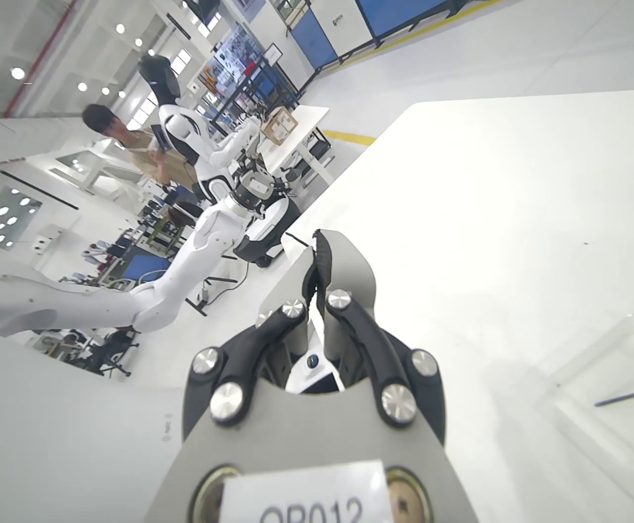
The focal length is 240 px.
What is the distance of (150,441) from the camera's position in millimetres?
310

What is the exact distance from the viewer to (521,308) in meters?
0.26

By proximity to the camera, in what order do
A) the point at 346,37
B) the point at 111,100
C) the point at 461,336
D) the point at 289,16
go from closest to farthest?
the point at 461,336
the point at 346,37
the point at 289,16
the point at 111,100

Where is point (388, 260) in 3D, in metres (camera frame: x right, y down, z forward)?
(0.125, 0.018, 0.418)

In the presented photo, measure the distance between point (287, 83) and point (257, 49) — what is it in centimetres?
75.3

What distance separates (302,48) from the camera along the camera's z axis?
4.41 m

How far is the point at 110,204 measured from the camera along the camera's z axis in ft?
15.01

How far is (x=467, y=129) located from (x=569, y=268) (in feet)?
1.12

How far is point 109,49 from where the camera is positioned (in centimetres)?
424.6

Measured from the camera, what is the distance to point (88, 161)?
4.33 metres

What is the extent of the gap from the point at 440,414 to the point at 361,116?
2808 mm

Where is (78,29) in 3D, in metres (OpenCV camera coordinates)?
(-4.131, -3.730, 3.627)

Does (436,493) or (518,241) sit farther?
(518,241)

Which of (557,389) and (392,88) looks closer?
(557,389)

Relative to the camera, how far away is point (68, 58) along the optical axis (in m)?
3.74

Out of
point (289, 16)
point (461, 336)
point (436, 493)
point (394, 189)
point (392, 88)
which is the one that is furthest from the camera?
point (289, 16)

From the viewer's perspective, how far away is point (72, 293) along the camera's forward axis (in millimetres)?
438

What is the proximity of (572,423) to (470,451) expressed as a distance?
0.09 meters

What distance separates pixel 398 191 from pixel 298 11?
206.73 inches

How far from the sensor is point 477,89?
1.43 metres

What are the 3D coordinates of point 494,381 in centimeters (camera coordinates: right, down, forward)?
(18.6, 14.1, 24.0)

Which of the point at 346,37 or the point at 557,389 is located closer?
the point at 557,389

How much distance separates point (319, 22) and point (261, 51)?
1.36m
